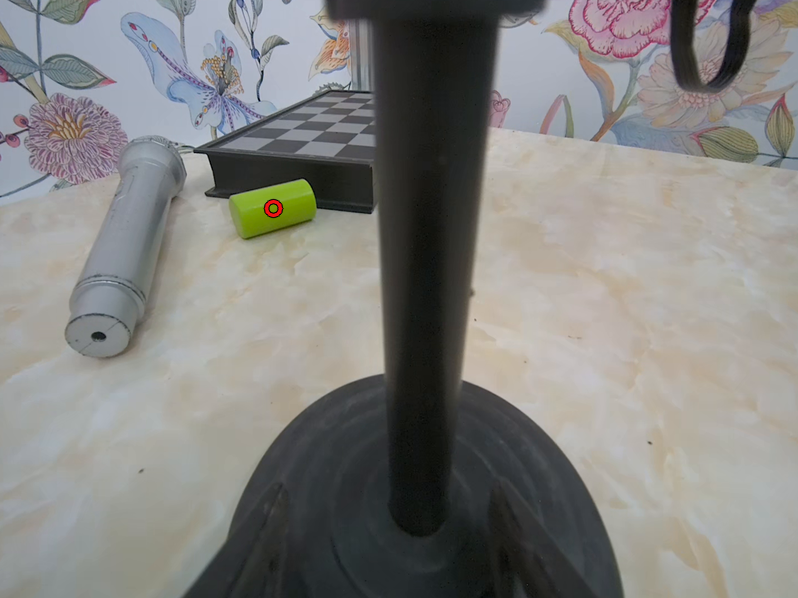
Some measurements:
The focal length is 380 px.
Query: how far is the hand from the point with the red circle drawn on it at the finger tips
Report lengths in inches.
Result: 8.7
